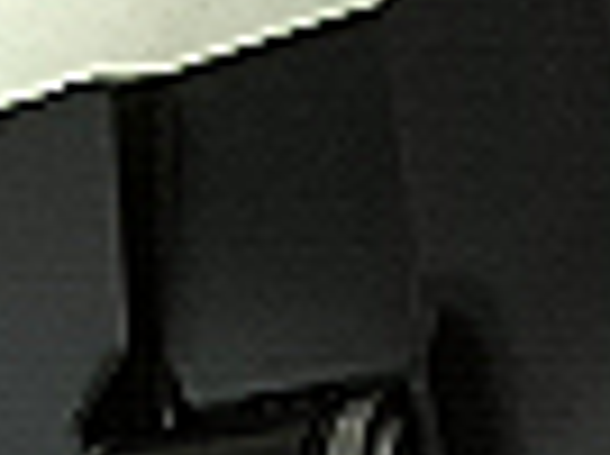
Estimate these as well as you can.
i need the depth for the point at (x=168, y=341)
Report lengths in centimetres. Looks like 53.6 cm.
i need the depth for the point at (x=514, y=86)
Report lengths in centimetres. Looks like 42.5 cm.
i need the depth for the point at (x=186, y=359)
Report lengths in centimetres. Looks like 52.8 cm.
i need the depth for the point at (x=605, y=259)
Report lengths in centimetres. Looks like 38.5 cm.
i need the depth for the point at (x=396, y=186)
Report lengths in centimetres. Looks like 48.5 cm.
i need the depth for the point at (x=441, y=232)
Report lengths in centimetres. Looks like 42.2 cm.
